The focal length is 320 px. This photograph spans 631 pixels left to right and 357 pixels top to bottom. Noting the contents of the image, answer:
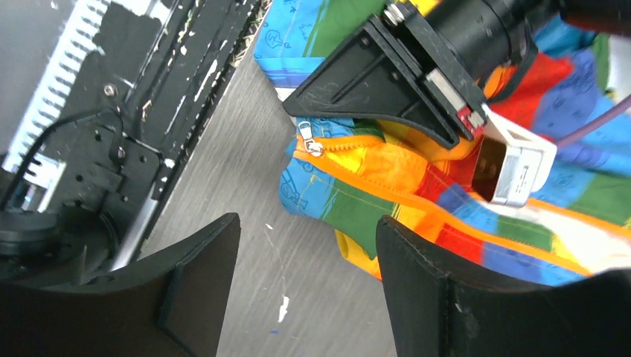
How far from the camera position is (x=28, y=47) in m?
0.266

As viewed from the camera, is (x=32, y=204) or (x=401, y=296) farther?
(x=32, y=204)

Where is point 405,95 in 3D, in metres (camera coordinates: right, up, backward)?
(0.062, 0.057, -0.212)

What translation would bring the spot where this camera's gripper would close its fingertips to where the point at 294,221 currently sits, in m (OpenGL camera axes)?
(-0.014, -0.021, -0.173)

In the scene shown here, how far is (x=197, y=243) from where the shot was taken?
4.11 inches

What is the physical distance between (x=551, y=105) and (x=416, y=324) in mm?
317

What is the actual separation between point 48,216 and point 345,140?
19.7cm

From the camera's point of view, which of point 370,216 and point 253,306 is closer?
point 370,216

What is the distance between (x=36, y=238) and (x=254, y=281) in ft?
0.622

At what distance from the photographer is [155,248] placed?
0.308m

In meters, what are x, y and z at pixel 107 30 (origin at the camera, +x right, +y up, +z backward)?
(-0.174, 0.130, -0.272)

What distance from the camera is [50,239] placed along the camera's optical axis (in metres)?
0.186

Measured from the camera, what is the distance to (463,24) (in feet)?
0.620

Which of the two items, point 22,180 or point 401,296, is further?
point 22,180

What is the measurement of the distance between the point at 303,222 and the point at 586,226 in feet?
0.946

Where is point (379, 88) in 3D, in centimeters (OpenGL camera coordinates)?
(4.5, 6.3, -21.4)

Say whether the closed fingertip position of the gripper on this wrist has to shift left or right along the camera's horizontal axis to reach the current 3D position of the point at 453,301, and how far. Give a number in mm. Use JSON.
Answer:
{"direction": "right", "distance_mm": 33}

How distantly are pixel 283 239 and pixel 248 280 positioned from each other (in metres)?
0.055

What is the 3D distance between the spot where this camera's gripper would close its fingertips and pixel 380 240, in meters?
0.035

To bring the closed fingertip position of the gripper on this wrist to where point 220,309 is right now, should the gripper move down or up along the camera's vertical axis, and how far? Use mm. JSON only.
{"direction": "down", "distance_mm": 30}

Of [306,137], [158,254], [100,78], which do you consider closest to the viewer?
[158,254]

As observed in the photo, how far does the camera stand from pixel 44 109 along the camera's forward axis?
10.83 inches

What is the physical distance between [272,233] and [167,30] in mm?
208

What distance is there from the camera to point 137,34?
276 millimetres

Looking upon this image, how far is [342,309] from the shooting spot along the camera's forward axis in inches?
13.52

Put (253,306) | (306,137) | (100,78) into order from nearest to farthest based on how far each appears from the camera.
(306,137)
(100,78)
(253,306)

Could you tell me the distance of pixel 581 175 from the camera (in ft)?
0.987
